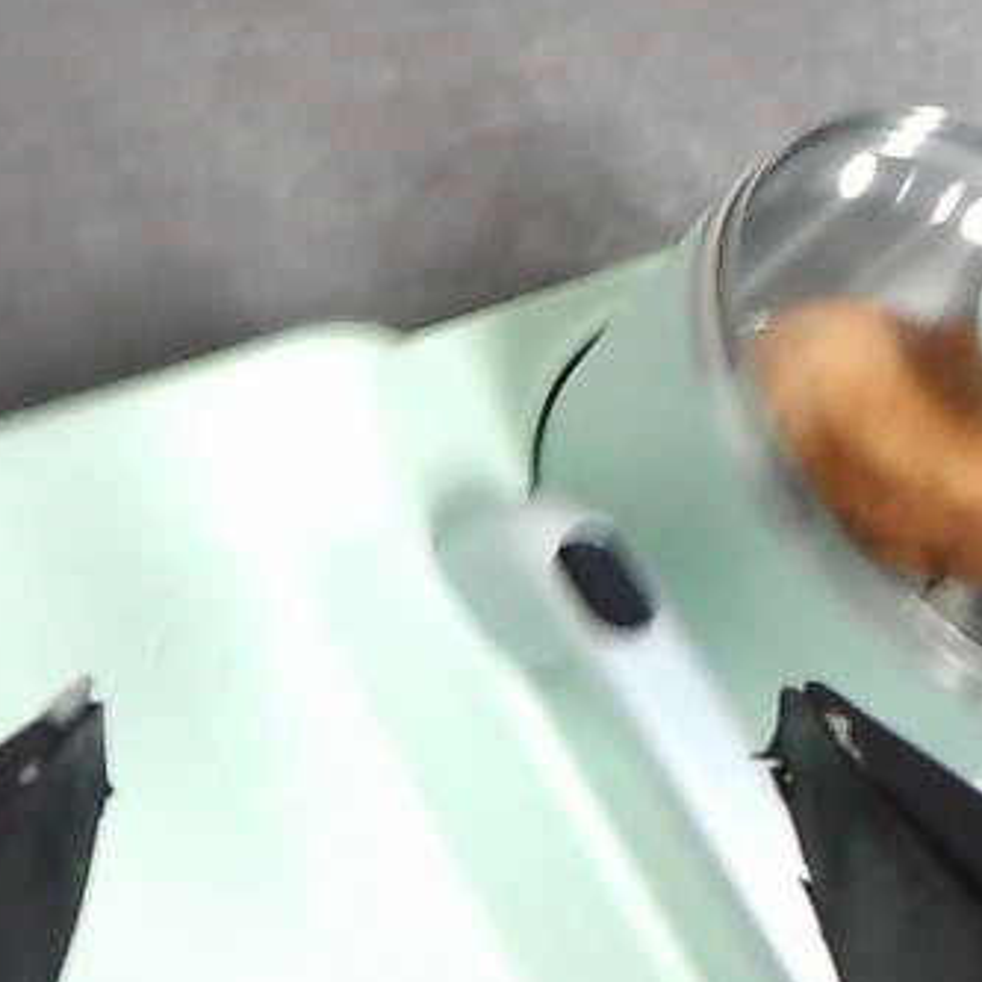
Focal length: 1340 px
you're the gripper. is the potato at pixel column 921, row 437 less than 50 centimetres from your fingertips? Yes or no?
yes

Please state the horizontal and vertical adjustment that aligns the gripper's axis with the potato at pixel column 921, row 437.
10.1 centimetres to the right, 3.6 centimetres down

